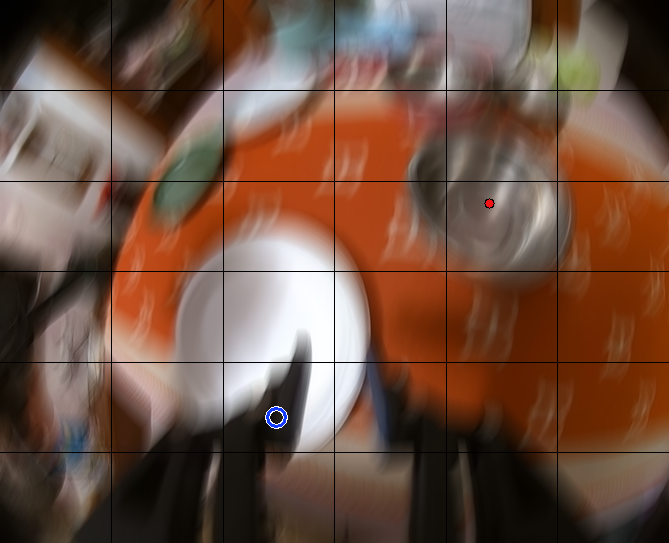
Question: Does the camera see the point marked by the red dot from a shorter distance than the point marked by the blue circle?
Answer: No

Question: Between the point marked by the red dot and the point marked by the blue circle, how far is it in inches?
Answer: Approx. 9.7 inches

